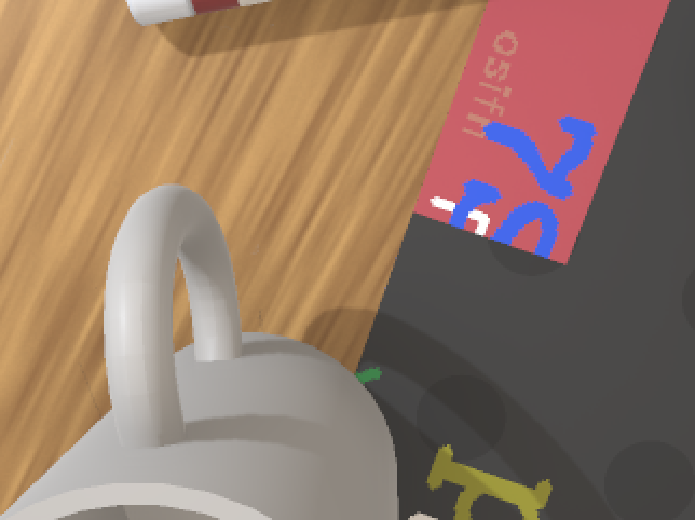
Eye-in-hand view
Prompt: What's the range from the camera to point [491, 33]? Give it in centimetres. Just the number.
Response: 24.1

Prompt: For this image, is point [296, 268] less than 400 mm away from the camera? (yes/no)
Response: Yes

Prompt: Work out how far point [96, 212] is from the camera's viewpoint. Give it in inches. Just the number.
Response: 9.8

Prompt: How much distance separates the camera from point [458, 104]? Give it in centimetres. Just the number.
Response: 24.3

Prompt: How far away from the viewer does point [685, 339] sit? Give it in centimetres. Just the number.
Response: 24.6

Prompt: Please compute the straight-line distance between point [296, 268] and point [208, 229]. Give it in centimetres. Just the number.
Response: 5.1

